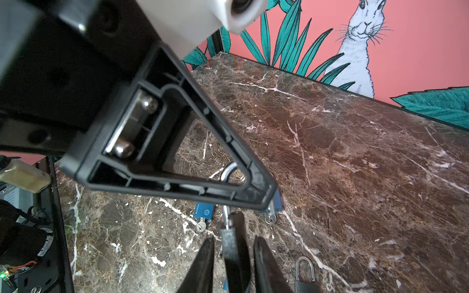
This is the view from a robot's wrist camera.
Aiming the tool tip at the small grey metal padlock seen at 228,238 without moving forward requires 0.001 m to the left and 0.012 m up.
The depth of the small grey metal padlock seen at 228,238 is 0.085 m.
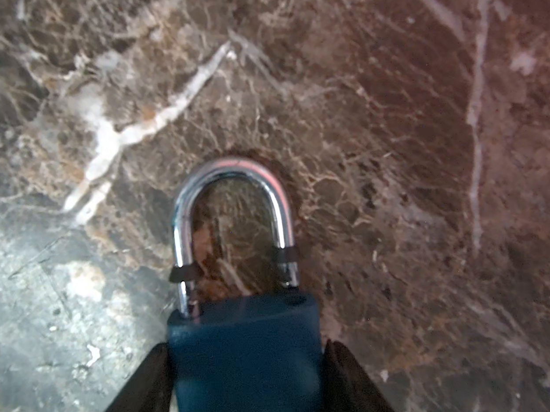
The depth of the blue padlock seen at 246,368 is 0.082 m.
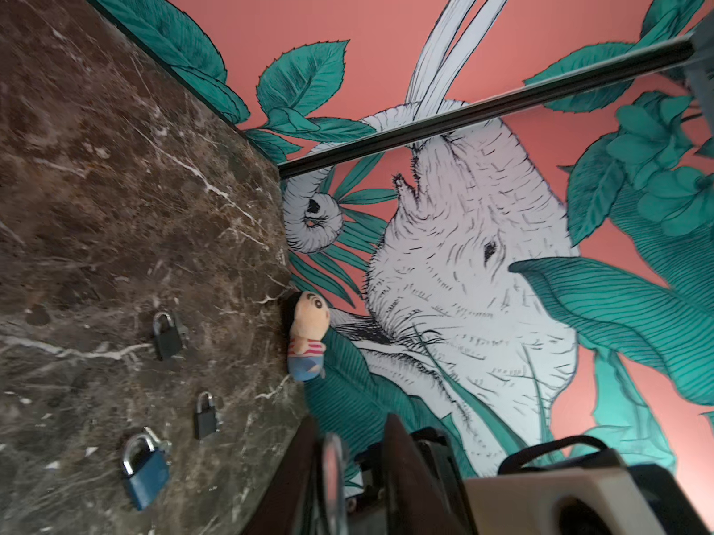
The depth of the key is 0.329 m.
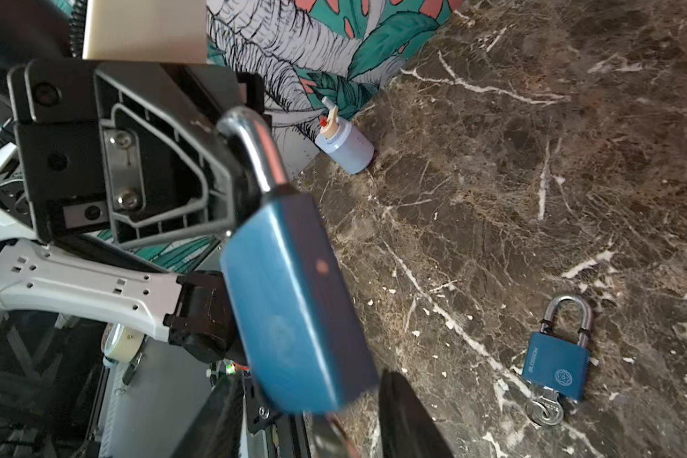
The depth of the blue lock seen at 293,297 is 0.073 m.
